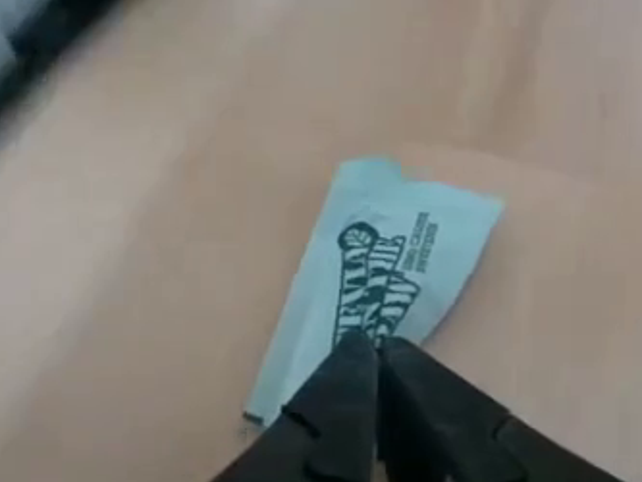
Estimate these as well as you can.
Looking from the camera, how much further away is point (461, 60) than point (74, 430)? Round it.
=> Roughly 4 centimetres
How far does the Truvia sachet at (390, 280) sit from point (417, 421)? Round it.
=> Roughly 3 centimetres
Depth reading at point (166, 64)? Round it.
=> Roughly 14 centimetres
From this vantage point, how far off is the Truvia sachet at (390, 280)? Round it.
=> Roughly 11 centimetres
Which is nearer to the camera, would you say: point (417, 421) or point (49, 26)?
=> Point (417, 421)
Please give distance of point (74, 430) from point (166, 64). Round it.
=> Roughly 8 centimetres
